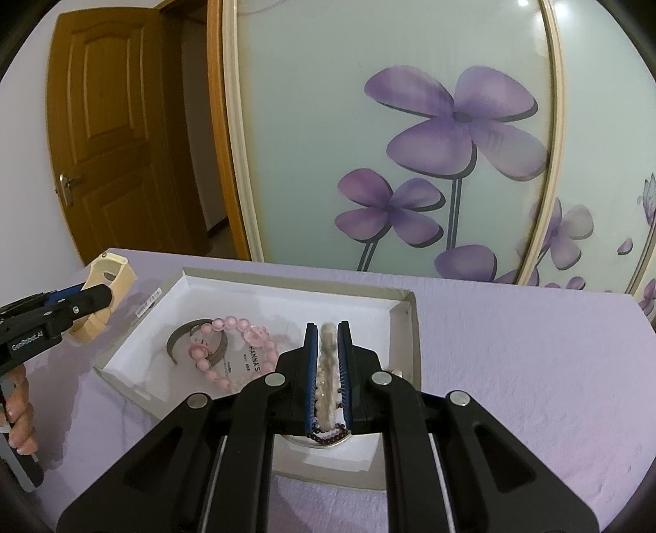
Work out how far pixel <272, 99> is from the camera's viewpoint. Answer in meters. 0.500 meters.
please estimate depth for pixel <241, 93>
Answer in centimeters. 49.8 centimeters.
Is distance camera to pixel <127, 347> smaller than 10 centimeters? No.
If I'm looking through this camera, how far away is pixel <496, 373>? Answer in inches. 7.0 inches.
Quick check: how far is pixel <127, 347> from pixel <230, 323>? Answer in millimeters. 134 millimeters.
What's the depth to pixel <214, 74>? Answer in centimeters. 45.2 centimeters.
